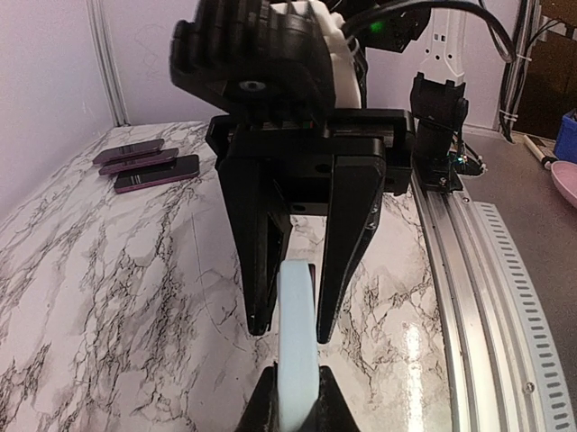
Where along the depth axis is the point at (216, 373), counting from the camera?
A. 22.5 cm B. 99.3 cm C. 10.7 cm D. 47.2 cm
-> A.
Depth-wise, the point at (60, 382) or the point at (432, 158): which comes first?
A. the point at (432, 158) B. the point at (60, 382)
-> B.
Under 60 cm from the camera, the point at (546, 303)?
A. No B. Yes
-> B.
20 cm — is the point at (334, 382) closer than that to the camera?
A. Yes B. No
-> A.
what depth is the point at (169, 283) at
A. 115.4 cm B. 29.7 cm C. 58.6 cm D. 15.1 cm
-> B.
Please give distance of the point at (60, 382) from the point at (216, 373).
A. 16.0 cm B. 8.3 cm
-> A.
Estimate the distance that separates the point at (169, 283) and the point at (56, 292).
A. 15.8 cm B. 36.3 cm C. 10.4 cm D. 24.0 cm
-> A.
